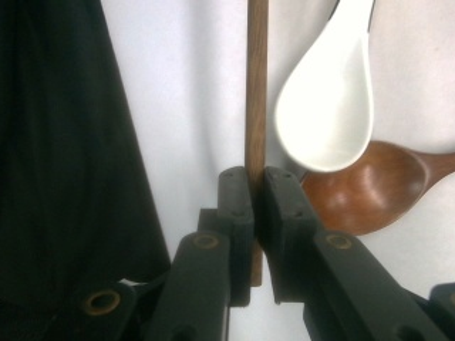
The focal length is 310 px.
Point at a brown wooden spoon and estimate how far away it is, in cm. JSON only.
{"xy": [361, 195], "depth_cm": 13.1}
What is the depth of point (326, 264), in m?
0.065
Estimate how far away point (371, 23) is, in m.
0.149
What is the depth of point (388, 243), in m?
0.157
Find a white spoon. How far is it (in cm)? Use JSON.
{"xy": [324, 107], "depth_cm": 13.5}
